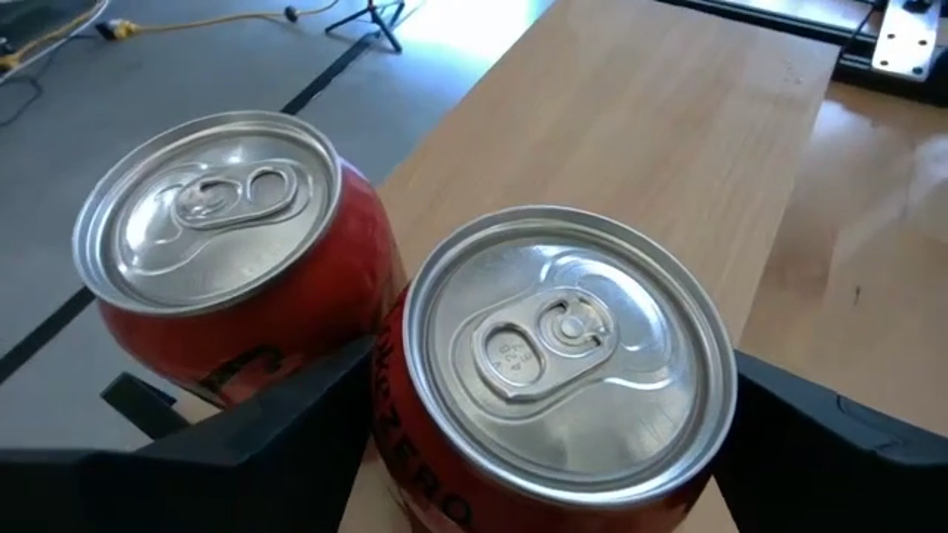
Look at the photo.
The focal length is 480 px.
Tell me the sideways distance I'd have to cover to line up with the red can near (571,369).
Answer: 0.005 metres to the right.
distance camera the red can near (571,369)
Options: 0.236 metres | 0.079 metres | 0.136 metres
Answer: 0.079 metres
